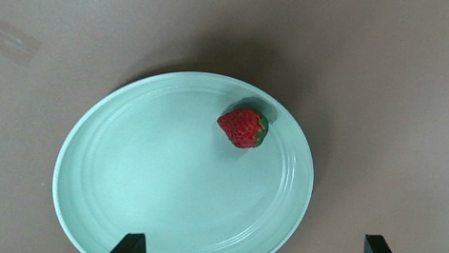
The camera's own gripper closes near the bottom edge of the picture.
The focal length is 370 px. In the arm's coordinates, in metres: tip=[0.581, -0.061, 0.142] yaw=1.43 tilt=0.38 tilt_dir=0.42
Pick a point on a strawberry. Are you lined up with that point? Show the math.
Strawberry: pixel (244, 127)
Where the gripper would land: (230, 121)
Offset right in the picture ≈ 0.009 m
Offset up in the picture ≈ -0.003 m
Picture right, in the arm's axes = (cos(yaw), sin(yaw)) = (cos(1.43), sin(1.43)) = (0.140, 0.990)
Picture up, in the arm's axes = (-sin(yaw), cos(yaw)) = (-0.990, 0.140)
Move = offset right × picture right + offset up × picture up = 0.009 × (0.140, 0.990) + (-0.003) × (-0.990, 0.140) = (0.004, 0.008) m
Target = tip + move = (0.581, -0.061) + (0.004, 0.008) = (0.585, -0.053) m
Length of the move = √(0.004² + 0.008²) = 0.009 m
Lined up (within 0.02 m)? 0.009 < 0.02, so yes
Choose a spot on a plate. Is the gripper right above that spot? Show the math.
Plate: pixel (153, 193)
Where the gripper would land: (230, 121)
Offset right in the picture ≈ -0.067 m
Offset up in the picture ≈ -0.067 m
Picture right, in the arm's axes = (cos(yaw), sin(yaw)) = (cos(1.43), sin(1.43)) = (0.140, 0.990)
Picture up, in the arm's axes = (-sin(yaw), cos(yaw)) = (-0.990, 0.140)
Move = offset right × picture right + offset up × picture up = -0.067 × (0.140, 0.990) + (-0.067) × (-0.990, 0.140) = (0.057, -0.076) m
Target = tip + move = (0.581, -0.061) + (0.057, -0.076) = (0.638, -0.137) m
Length of the move = √(0.057² + (-0.076)²) = 0.095 m
Lined up (within 0.02 m)? 0.095 ≥ 0.02, so no
